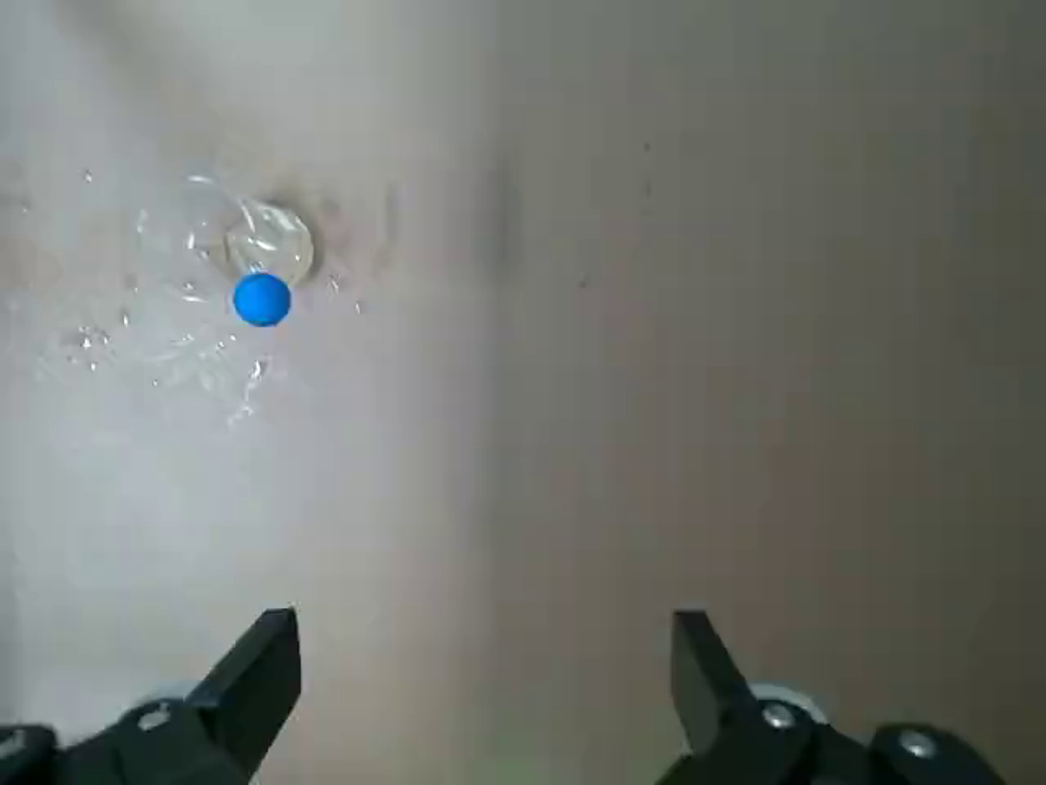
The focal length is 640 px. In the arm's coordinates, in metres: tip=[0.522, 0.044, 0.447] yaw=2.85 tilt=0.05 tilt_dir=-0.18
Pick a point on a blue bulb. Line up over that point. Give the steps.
Blue bulb: pixel (263, 295)
Going straight down, the gripper lands at: (540, 396)
Offset right in the image ~ -0.163 m
Offset up in the image ~ 0.089 m
Image right, in the arm's axes = (cos(yaw), sin(yaw)) = (cos(2.85), sin(2.85)) = (-0.958, 0.287)
Image up, in the arm's axes = (-sin(yaw), cos(yaw)) = (-0.287, -0.958)
Move = offset right * image right + offset up * image up = -0.163 * (-0.958, 0.287) + 0.089 * (-0.287, -0.958) = (0.131, -0.132) m
Target = tip + move = (0.522, 0.044) + (0.131, -0.132) = (0.653, -0.088) m
Length of the move = sqrt(0.131**2 + (-0.132)**2) = 0.186 m
Lined up before moving (within 0.02 m)? 0.186 >= 0.02, so no
